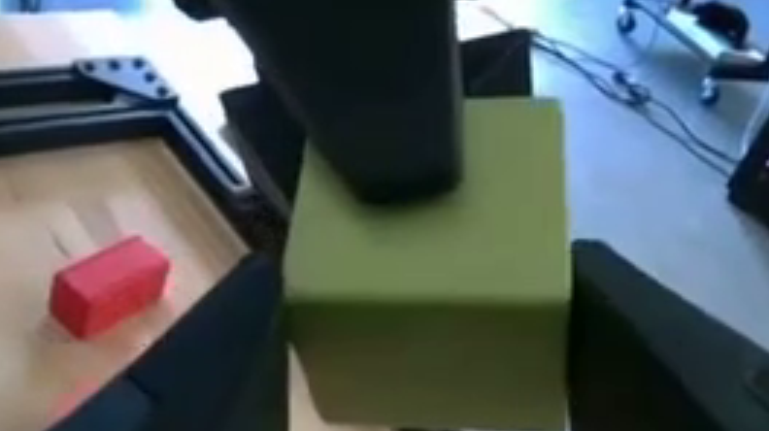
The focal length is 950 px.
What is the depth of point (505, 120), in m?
0.113
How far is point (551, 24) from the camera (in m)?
3.747
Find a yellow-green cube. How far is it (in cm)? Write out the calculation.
Pixel: (429, 283)
Endpoints: (286, 265), (569, 265)
Apparent span = 569 − 286 = 283 px
Real span ≈ 2.9 cm
Distance from the camera = focal length × real span ÷ apparent span = 950 × 2.9 ÷ 283 = 9.7 cm
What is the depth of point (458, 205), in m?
0.104
